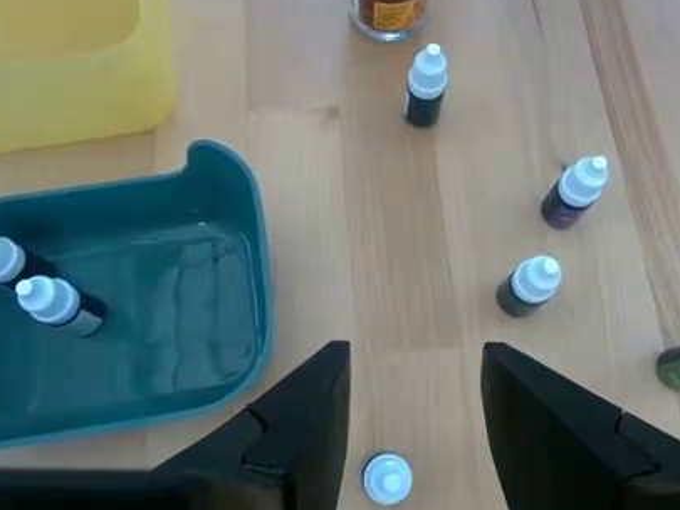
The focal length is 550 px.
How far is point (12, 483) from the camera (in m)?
0.04
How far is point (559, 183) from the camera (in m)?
0.24
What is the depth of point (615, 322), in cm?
25.3
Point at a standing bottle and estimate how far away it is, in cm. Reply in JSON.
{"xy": [387, 478], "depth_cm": 18.8}
